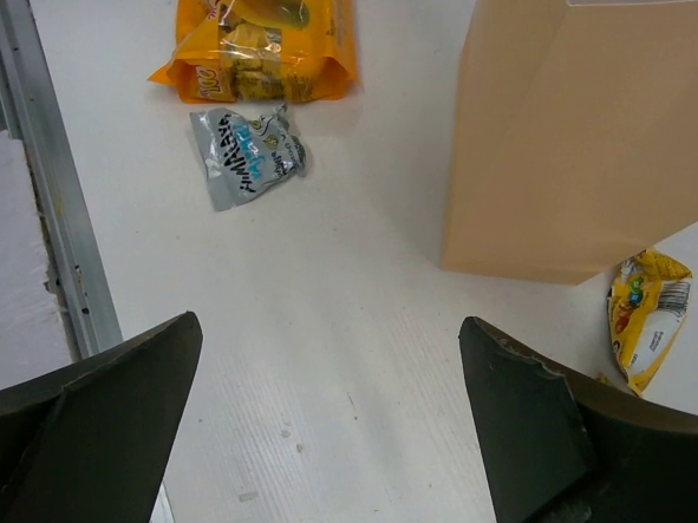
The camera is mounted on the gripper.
Operator: Need the closer of the surface at (169, 405) and the small yellow pack @ (644, 309) to the camera.
Robot: The surface at (169, 405)
Operator: Need the closer of the surface at (545, 175) and the surface at (207, 158) to the camera.
Robot: The surface at (545, 175)
Operator: Need the closer of the surface at (186, 512) and the surface at (686, 132) to the camera.
Robot: The surface at (686, 132)
Operator: Need the closer of the surface at (247, 7) and the surface at (578, 457) to the camera.
Robot: The surface at (578, 457)
